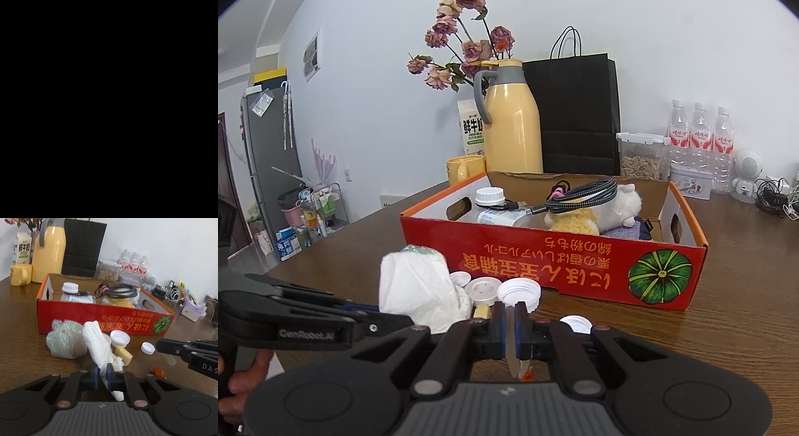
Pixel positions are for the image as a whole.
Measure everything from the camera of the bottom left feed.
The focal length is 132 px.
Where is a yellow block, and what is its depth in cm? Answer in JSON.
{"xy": [124, 354], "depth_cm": 21.2}
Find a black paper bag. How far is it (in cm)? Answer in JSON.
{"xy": [83, 246], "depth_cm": 53.6}
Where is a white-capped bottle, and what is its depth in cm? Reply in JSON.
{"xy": [70, 288], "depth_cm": 28.7}
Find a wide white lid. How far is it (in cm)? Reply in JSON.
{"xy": [119, 338], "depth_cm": 26.2}
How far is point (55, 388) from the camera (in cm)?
7.9
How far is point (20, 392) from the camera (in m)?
0.06
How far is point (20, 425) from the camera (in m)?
0.04
